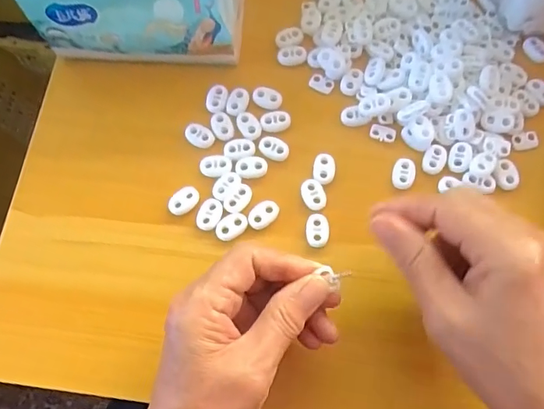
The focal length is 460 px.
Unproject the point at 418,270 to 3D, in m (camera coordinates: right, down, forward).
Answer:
(0.075, 0.034, 0.235)

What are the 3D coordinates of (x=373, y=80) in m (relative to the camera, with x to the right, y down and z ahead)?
(0.076, -0.093, 0.344)

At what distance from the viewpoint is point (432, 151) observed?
0.329 m

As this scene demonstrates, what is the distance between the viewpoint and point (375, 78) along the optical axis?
0.344 meters

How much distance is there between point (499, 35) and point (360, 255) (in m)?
0.207

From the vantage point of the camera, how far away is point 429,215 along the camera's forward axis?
0.237 metres

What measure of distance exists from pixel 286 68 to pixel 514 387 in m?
0.259

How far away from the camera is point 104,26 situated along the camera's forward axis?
32.0 cm

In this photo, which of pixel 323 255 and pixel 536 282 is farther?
pixel 323 255

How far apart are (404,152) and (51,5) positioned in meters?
0.260

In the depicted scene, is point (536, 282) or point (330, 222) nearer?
point (536, 282)

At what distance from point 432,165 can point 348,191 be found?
0.204ft

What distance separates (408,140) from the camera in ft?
1.084

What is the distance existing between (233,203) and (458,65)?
18.9 centimetres

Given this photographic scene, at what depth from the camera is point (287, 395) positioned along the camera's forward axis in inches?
11.43

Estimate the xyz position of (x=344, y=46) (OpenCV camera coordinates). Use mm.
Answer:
(56, -121, 352)

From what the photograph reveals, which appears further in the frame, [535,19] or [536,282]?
[535,19]

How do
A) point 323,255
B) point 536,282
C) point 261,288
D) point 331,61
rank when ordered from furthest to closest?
point 331,61, point 323,255, point 261,288, point 536,282

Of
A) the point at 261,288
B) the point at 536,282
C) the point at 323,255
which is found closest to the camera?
the point at 536,282

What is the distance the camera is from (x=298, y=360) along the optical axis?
0.295 m

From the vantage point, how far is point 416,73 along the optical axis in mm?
335

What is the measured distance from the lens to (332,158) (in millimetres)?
329

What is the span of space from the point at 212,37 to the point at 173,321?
0.201 m
